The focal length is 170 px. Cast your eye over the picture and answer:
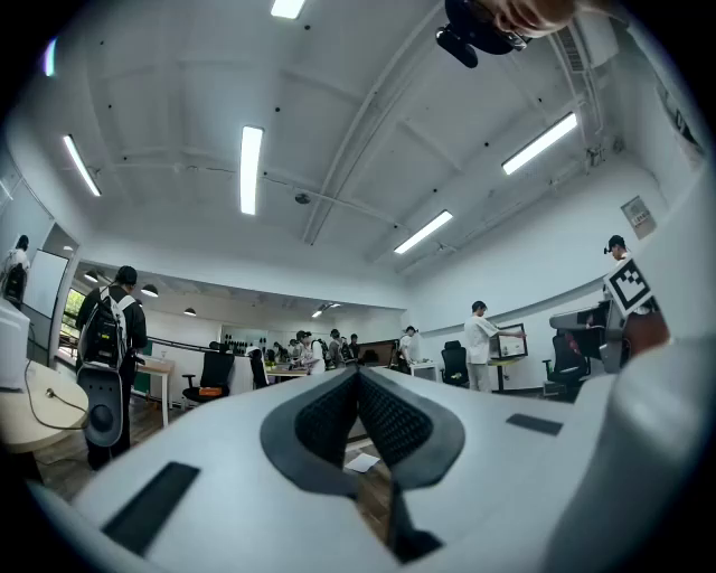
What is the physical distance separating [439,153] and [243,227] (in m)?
3.756

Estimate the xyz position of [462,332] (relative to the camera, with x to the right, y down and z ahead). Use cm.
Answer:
(232.5, 103.4, 329.7)

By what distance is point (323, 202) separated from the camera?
8.764 ft

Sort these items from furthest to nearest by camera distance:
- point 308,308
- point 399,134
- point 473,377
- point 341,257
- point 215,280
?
point 308,308, point 341,257, point 215,280, point 473,377, point 399,134

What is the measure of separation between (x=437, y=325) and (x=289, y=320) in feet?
15.558

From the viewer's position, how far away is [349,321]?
6183mm

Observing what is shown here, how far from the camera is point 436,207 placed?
2.810 metres

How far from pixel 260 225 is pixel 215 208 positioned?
1.023 metres

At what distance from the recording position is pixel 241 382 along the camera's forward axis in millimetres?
2129

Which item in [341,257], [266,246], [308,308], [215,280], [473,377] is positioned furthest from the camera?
[308,308]

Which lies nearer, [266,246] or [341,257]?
[266,246]

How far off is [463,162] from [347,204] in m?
1.888

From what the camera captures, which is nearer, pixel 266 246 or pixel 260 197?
pixel 260 197

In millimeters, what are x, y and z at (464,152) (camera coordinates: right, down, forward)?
(1541, -1911, 1792)

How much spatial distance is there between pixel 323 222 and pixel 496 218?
3.228m

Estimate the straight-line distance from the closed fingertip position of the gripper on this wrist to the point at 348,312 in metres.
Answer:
6.255

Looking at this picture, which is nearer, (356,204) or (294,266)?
(356,204)

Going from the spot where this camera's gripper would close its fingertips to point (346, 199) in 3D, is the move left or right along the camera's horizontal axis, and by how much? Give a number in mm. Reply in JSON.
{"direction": "left", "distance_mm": 184}

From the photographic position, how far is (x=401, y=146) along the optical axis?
1.855 m

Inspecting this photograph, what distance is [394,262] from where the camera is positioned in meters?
4.538

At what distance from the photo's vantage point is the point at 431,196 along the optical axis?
8.536 feet

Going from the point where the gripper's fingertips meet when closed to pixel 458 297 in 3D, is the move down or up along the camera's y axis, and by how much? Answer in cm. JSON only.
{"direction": "down", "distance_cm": 19.1}

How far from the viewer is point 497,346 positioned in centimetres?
209.5

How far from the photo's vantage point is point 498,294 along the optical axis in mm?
2641

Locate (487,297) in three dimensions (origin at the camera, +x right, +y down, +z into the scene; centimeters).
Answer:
(256.1, 21.7, 283.9)

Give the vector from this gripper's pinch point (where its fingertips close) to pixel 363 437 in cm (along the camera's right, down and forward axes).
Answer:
(1.9, 61.1, 48.5)

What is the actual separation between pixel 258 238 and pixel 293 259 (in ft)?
2.770
